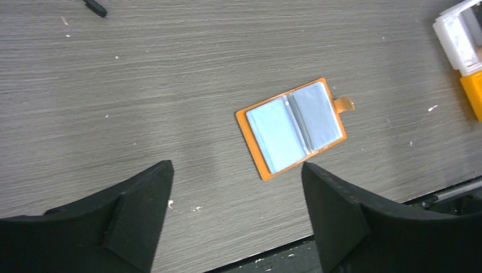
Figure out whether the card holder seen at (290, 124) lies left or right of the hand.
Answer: right
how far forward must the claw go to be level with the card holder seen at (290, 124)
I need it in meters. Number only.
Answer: 0.160
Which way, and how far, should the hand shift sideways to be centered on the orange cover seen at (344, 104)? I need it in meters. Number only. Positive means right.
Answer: +0.164
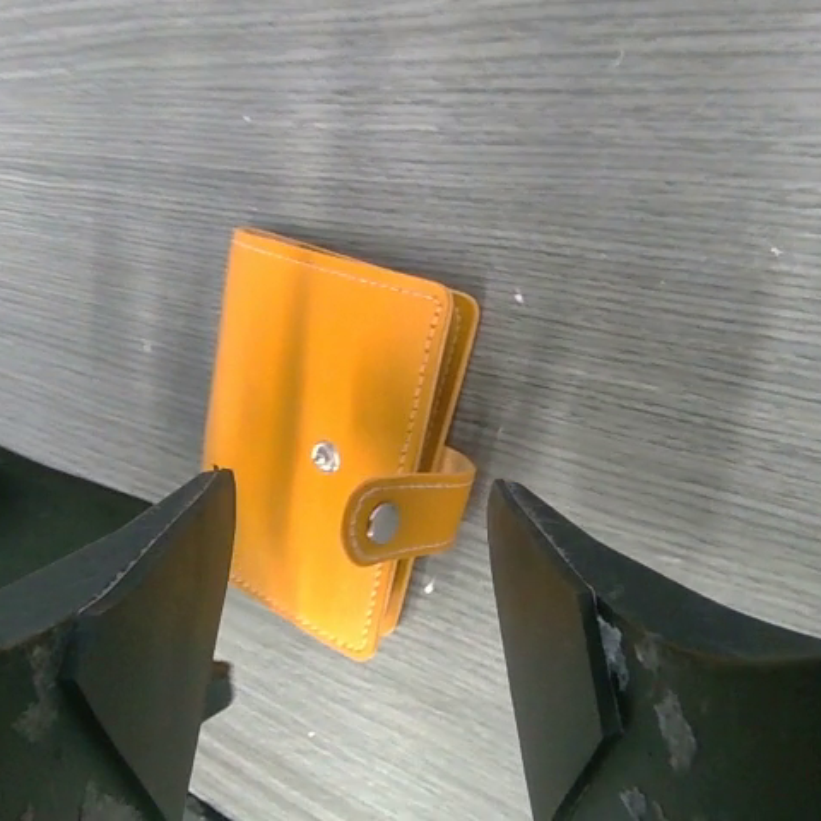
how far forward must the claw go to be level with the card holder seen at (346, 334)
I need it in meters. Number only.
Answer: 0.050
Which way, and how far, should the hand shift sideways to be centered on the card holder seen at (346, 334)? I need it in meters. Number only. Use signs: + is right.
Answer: -0.003
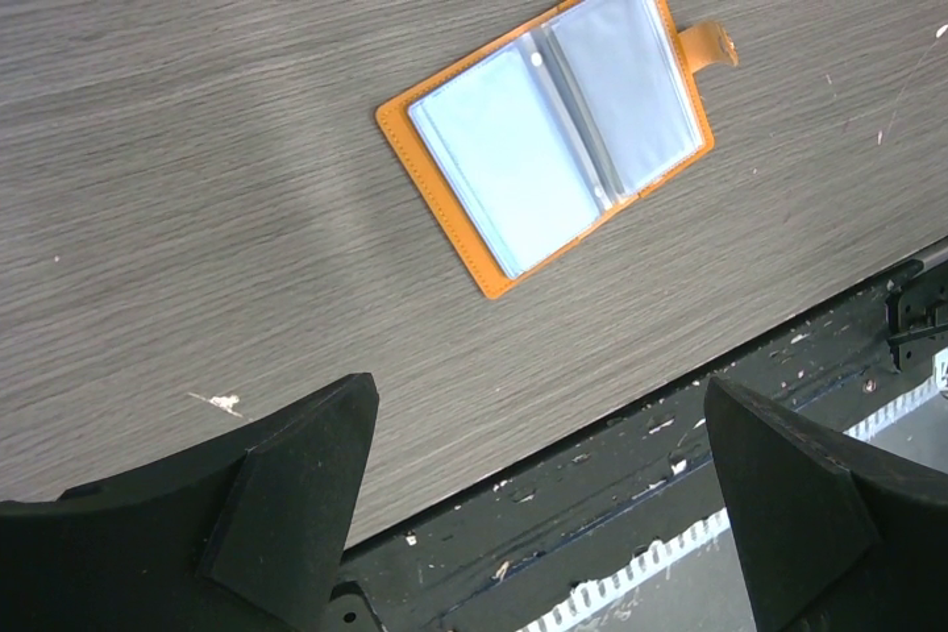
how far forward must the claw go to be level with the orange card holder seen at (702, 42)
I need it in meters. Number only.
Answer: 0.221
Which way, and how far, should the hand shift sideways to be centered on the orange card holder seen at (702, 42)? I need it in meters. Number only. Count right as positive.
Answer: +0.085
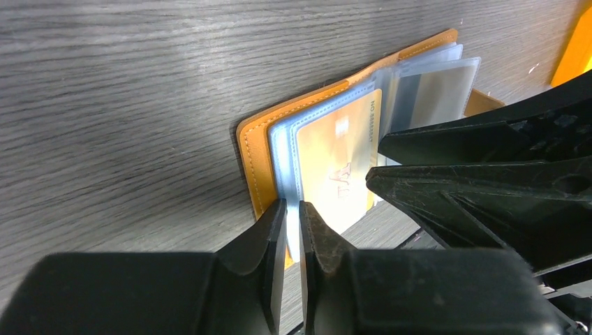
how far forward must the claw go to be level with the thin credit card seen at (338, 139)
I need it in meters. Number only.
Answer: 0.025
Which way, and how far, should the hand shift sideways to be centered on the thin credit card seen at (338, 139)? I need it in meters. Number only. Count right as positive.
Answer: +0.024
